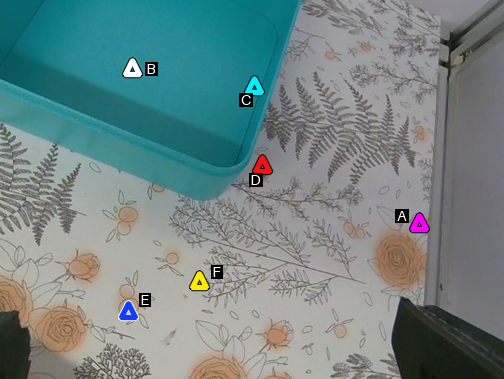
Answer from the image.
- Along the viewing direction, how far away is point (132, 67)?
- About 302 mm
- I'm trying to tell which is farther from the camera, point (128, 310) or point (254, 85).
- Point (254, 85)
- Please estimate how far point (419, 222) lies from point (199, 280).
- About 193 mm
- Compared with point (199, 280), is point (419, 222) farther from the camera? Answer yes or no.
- Yes
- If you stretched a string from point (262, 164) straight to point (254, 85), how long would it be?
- About 69 mm
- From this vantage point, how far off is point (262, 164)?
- About 315 mm
